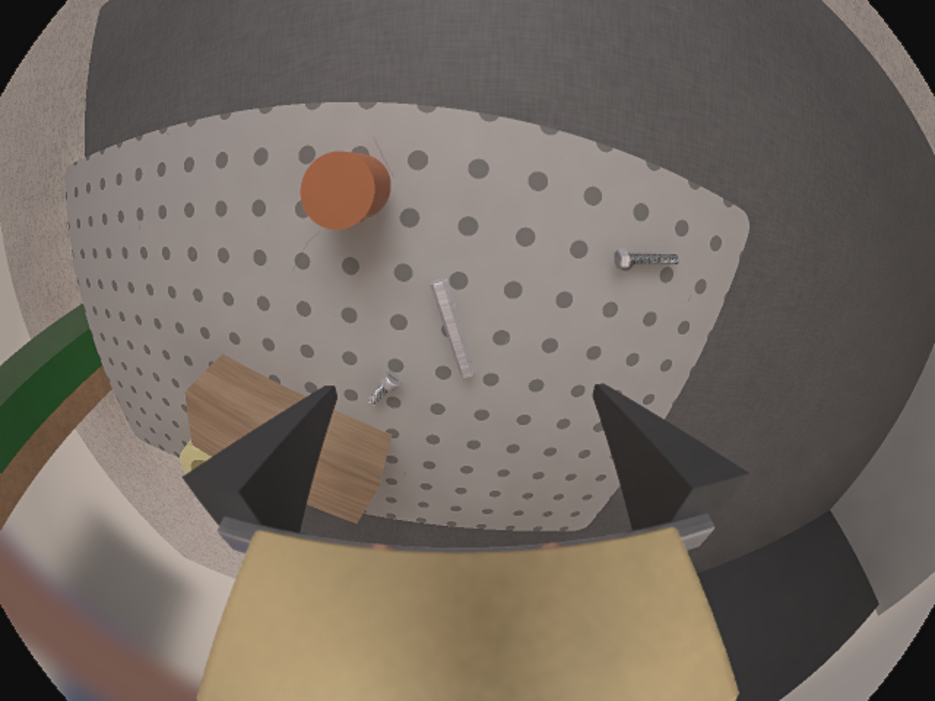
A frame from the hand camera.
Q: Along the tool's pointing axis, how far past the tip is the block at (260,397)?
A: 1.9 in
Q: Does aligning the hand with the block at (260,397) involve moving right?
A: No
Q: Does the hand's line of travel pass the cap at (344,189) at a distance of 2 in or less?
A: No
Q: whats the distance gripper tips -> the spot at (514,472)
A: 5.8 in
